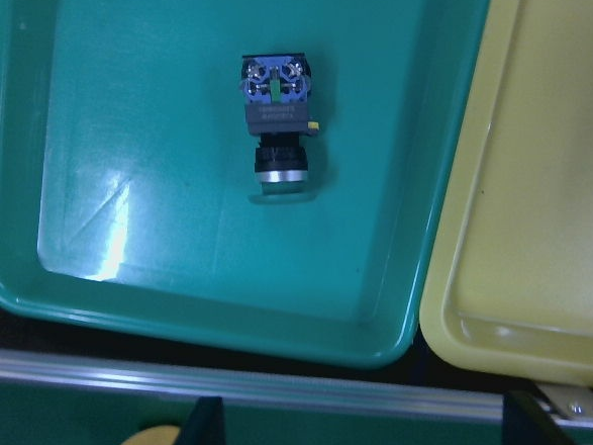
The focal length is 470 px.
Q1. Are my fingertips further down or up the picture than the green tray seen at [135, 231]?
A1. The fingertips are further down in the picture.

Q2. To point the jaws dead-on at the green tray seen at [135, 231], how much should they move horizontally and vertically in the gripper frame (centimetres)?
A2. It's 12.6 centimetres left and 4.6 centimetres up.

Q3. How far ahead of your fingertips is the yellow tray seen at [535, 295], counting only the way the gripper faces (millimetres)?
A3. 142 millimetres or so.

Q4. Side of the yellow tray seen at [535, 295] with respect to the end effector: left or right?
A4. That's right.

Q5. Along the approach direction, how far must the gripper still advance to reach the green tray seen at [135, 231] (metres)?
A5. 0.129 metres in the pointing direction.

